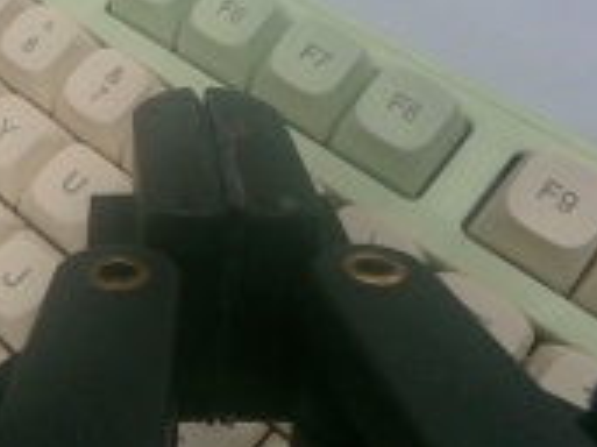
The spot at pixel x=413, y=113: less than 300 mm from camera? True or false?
True

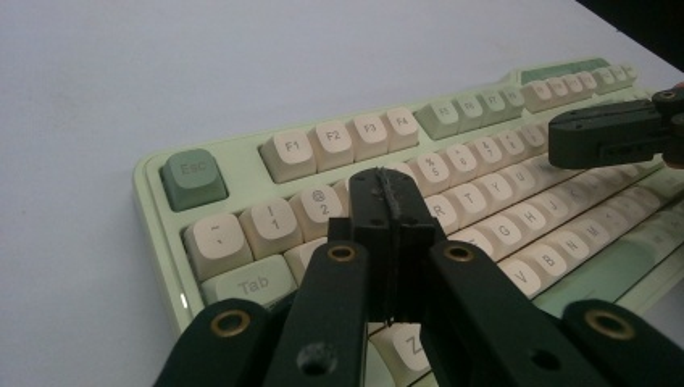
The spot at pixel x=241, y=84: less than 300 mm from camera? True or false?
True

